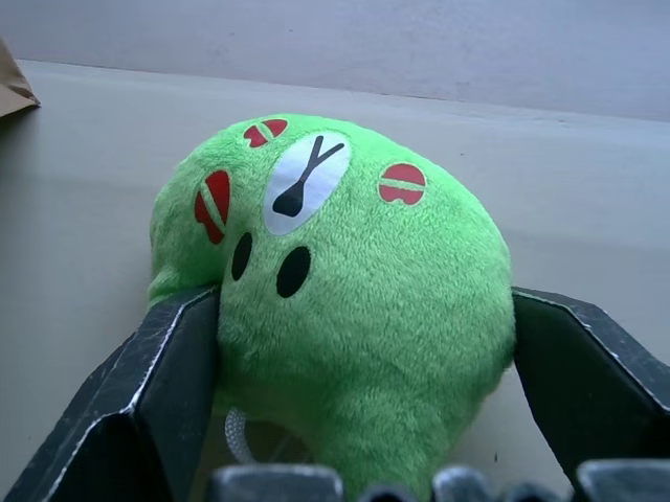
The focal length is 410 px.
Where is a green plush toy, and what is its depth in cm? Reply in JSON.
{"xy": [345, 272], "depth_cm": 7.7}
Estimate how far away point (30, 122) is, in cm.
13.3
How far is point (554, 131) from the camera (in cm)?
13.4
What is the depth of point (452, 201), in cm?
8.9
